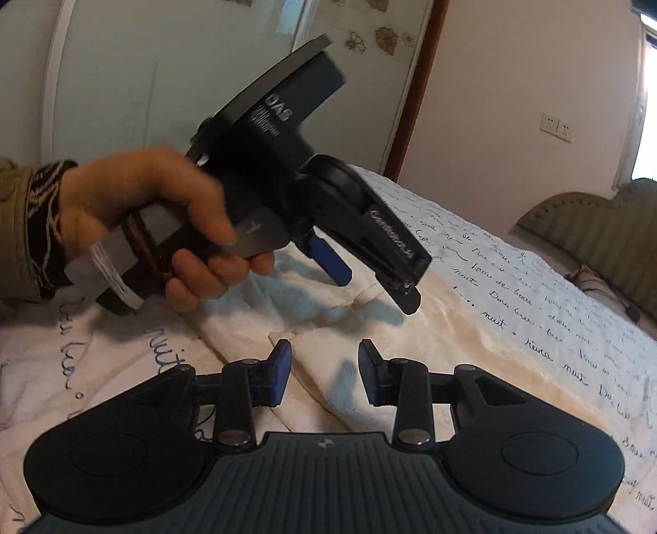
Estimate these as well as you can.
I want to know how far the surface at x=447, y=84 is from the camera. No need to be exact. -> Approximately 52 inches
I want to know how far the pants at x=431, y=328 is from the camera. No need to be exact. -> Approximately 9 inches
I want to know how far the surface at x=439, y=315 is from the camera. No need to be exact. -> Approximately 10 inches
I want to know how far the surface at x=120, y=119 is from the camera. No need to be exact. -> Approximately 24 inches
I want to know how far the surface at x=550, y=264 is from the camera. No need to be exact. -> Approximately 46 inches
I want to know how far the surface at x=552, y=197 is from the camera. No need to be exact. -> Approximately 42 inches
